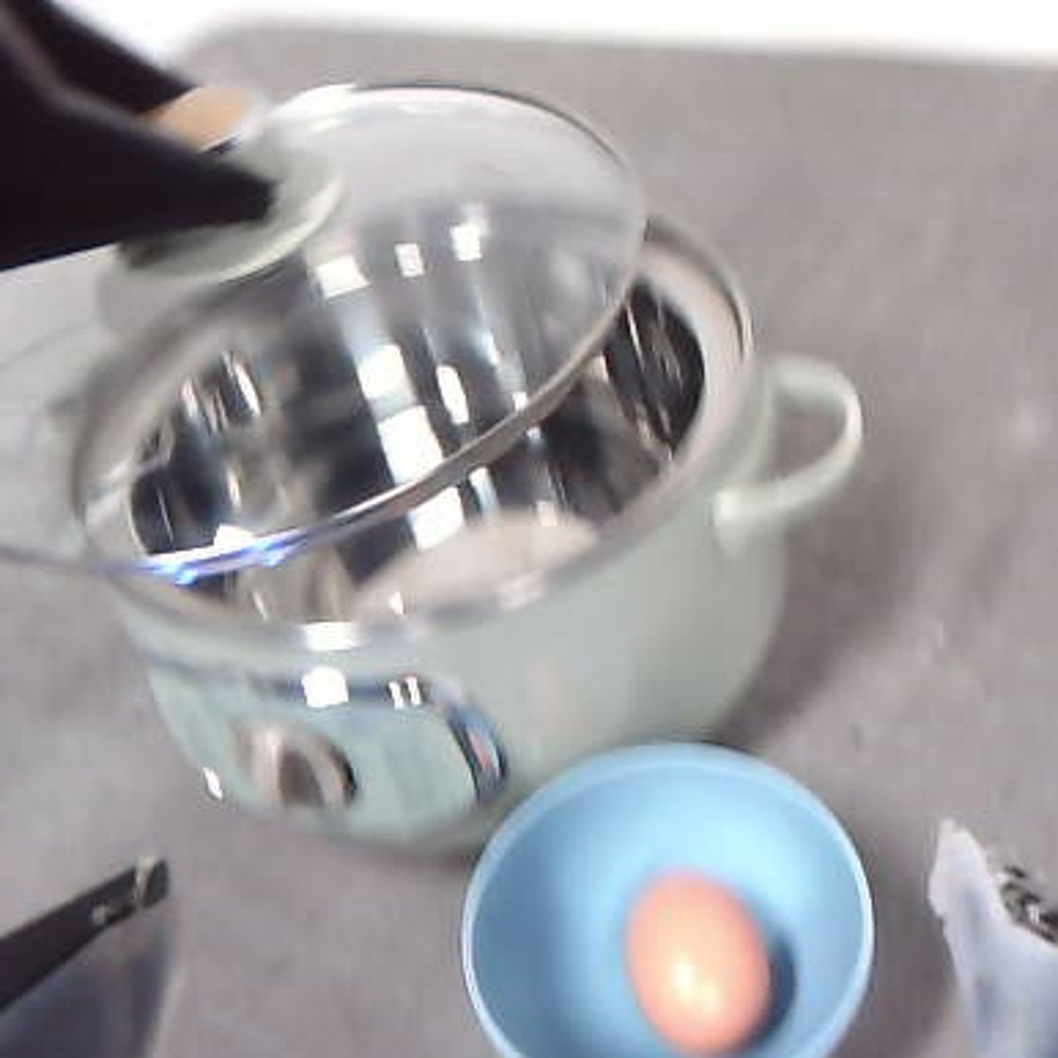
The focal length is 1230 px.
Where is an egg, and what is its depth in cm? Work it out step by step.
Position in the image: (694, 963)
Endpoints: (675, 872), (721, 1056)
Span in pixels = √((721 − 675)² + (1056 − 872)²) = 190 px
True span ≈ 5.7 cm
Distance = focal length × true span ÷ span in pixels = 1230 × 5.7 ÷ 190 = 36.9 cm
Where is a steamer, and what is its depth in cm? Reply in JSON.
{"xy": [497, 629], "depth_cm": 35.4}
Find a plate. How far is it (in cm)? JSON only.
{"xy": [549, 946], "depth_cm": 39.6}
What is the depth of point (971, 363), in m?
0.583
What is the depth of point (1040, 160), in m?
0.679
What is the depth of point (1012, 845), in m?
0.420
